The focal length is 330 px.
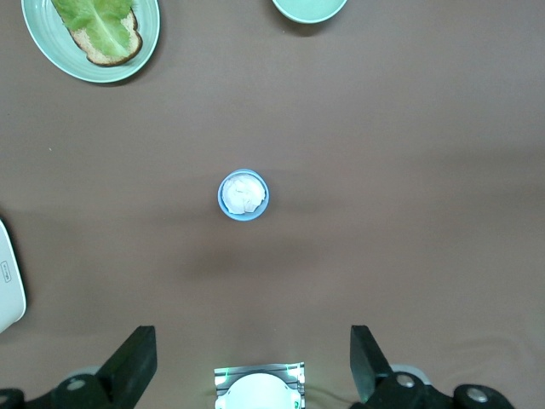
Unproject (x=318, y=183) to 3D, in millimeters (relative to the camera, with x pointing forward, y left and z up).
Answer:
(623, -81, 46)

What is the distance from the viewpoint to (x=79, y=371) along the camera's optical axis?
68.4 cm

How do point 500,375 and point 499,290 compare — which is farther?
point 500,375

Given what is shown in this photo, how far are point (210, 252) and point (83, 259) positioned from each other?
0.793ft

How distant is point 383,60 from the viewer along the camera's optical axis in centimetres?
57.6

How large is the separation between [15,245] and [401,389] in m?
0.726

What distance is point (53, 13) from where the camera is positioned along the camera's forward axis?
0.506m

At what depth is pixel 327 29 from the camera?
1.823 feet

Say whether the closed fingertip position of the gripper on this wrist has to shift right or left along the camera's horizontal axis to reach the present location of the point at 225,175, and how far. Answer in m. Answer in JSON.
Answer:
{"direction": "left", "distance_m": 0.081}

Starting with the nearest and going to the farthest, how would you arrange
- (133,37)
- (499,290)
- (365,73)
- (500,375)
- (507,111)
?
(133,37), (365,73), (507,111), (499,290), (500,375)

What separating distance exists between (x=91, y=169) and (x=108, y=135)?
7.1 cm

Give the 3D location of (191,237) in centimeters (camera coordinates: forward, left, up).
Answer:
(63.0, 16.0, -5.5)

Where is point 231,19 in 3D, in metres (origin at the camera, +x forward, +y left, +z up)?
(0.540, 0.072, 0.311)

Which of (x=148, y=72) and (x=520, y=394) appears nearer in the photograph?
(x=148, y=72)

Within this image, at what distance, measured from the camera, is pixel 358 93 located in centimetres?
58.7

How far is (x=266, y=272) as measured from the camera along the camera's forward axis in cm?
66.0

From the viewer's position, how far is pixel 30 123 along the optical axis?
0.555 meters

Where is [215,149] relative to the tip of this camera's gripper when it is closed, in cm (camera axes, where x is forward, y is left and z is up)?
(42.8, 9.6, 16.7)

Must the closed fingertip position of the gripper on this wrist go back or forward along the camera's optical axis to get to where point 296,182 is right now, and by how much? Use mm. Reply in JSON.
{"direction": "forward", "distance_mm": 455}

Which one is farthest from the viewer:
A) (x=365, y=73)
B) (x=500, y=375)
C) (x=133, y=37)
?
(x=500, y=375)

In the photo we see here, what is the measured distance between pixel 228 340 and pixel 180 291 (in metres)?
0.149

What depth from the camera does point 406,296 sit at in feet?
2.301

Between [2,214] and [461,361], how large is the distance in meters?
1.002

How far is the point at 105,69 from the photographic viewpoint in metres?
0.536

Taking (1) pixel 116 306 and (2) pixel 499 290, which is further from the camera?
(2) pixel 499 290

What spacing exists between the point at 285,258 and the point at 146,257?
269 mm

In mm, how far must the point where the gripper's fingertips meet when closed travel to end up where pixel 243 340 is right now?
578
